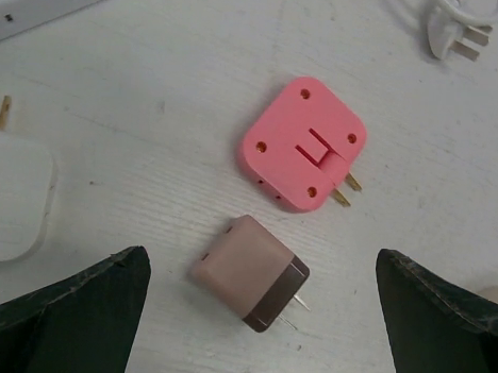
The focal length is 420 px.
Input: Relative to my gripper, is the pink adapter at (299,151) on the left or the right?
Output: right
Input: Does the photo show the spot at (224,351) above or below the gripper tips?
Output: below
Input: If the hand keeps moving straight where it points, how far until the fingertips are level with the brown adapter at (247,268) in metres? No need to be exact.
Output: 0.02
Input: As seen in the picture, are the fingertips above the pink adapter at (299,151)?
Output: no
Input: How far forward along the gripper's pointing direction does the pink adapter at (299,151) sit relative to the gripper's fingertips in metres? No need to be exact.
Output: 0.09
